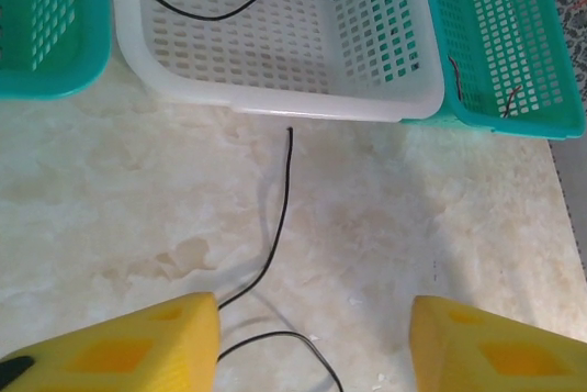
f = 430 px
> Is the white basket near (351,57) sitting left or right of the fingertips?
Right, I think.
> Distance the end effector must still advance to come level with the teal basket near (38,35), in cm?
Close to 20.7 centimeters.
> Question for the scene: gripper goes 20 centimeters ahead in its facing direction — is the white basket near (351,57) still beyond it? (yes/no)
yes
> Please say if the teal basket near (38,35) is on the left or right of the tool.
From what I can see, left.
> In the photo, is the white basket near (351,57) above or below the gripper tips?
In the photo, the white basket near (351,57) is above the gripper tips.
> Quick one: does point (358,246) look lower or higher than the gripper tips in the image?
In the image, point (358,246) appears higher than the gripper tips.
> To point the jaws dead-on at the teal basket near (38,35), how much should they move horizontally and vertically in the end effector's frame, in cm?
Move the gripper 17.5 centimeters to the left and 2.4 centimeters up.
